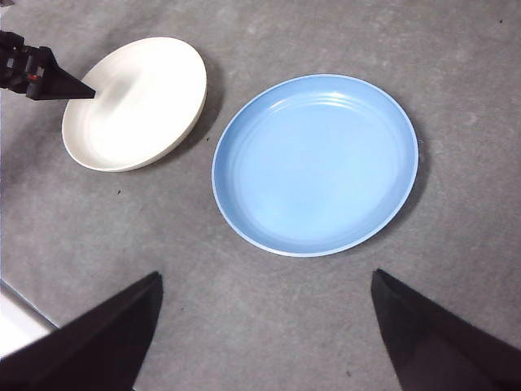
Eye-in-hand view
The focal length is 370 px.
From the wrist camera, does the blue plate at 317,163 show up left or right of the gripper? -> right
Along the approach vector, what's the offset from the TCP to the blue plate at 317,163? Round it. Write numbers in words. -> twenty-six centimetres
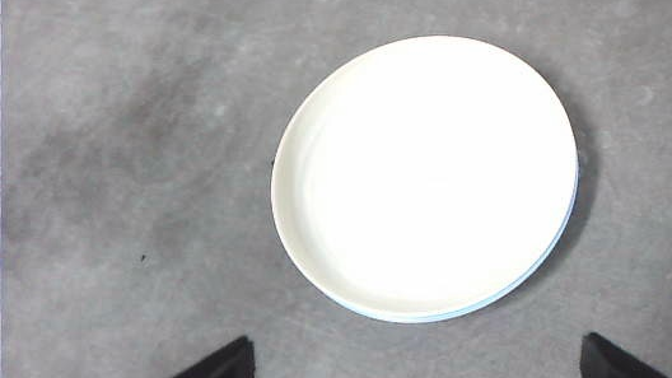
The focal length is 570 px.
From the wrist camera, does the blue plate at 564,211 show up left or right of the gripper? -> right
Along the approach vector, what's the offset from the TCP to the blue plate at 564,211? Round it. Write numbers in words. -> twenty-two centimetres
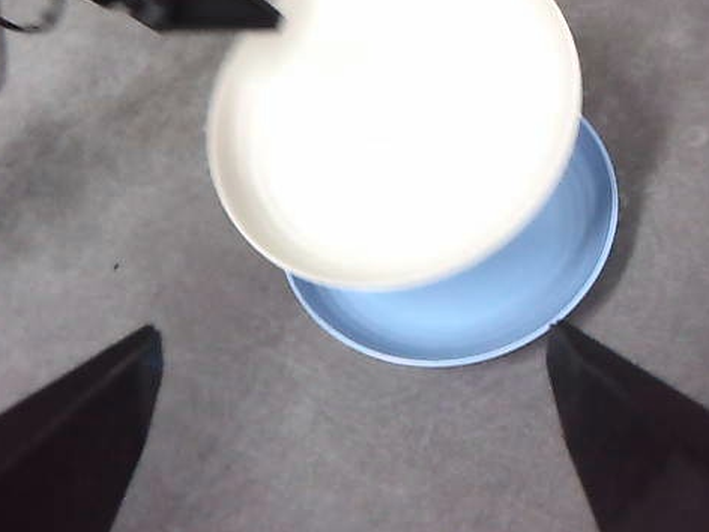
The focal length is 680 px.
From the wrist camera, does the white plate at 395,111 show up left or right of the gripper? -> right
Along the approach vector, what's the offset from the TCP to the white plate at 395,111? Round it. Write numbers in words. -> twenty-five centimetres
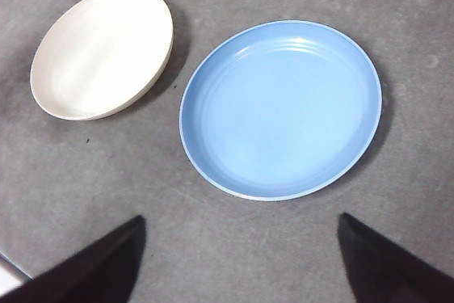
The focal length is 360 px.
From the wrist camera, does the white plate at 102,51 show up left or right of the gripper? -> left
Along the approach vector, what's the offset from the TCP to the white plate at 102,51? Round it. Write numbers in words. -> thirty-nine centimetres
